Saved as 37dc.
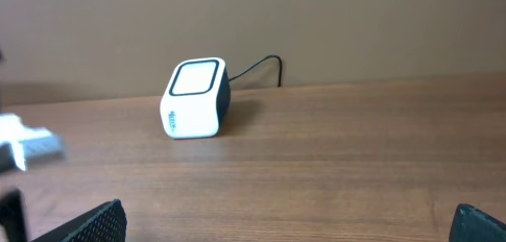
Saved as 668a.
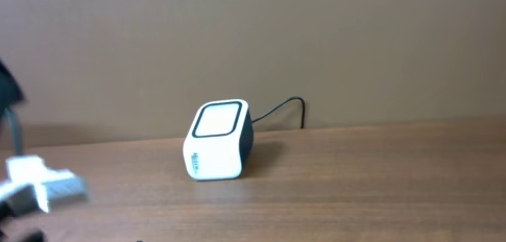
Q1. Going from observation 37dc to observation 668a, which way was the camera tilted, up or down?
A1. up

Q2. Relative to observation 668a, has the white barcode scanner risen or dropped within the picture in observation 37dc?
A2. risen

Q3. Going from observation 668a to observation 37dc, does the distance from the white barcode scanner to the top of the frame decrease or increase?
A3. decrease

